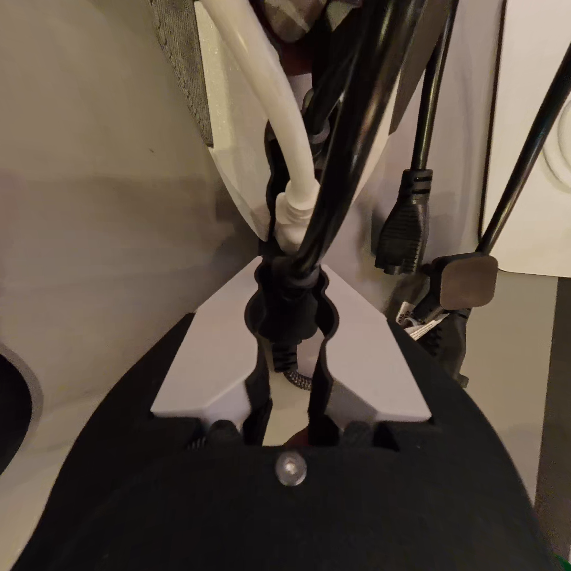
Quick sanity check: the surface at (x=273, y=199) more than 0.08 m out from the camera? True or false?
True.
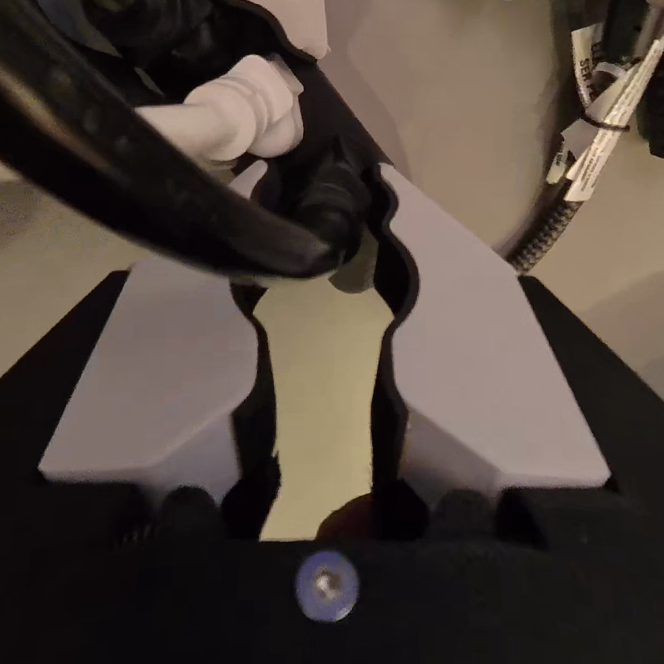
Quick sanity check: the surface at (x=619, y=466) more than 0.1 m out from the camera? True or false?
False.
